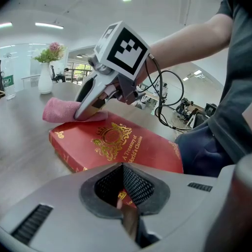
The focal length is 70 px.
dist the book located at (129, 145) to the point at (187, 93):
6.21 m
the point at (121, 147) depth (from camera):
0.14 m
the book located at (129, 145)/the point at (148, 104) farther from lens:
the point at (148, 104)
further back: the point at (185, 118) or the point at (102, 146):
the point at (185, 118)
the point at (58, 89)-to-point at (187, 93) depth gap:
3.66 m
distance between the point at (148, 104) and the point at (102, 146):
4.08 m
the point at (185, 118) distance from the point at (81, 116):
5.92 m
